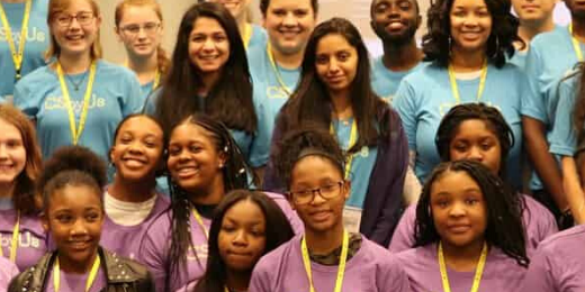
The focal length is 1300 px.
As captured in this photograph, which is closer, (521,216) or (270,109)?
(521,216)

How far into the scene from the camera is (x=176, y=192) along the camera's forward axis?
425 centimetres

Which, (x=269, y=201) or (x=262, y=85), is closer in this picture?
(x=269, y=201)

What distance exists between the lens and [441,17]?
4.85 meters

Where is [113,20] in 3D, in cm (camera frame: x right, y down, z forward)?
(-107, -75, 785)

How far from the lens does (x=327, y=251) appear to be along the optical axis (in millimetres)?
3748

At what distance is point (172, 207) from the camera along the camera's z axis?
4.23 meters

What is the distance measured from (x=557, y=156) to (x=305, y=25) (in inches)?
48.6

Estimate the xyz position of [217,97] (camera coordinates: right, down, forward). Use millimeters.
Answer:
(-267, -174, 4681)

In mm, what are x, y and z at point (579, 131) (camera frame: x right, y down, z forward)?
(946, -47, 4258)

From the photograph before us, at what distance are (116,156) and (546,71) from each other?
5.24 ft

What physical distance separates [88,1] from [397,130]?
140 centimetres

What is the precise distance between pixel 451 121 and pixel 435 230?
0.53 metres

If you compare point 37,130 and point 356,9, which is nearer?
point 37,130

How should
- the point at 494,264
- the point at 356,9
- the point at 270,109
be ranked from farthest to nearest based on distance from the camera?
the point at 356,9
the point at 270,109
the point at 494,264

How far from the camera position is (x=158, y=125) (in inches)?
171

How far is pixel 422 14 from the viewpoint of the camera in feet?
25.6

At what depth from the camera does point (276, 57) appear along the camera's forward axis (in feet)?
17.4

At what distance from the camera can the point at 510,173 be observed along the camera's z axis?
4.64 m

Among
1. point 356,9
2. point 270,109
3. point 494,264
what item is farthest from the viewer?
point 356,9

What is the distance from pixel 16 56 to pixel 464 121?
2.17 meters

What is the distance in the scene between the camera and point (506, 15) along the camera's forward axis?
4842 mm

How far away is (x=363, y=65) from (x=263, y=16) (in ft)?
3.66
